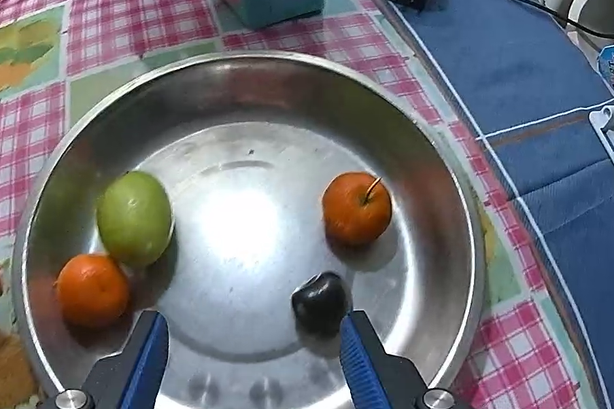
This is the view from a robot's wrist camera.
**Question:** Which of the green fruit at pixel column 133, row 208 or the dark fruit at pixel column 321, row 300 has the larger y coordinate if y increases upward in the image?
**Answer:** the green fruit

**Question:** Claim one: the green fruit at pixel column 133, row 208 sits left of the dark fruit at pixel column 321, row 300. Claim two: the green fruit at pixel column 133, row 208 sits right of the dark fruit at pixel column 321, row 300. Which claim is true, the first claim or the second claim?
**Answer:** the first claim

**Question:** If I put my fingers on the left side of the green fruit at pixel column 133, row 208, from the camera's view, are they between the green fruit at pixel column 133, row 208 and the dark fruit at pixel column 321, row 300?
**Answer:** no

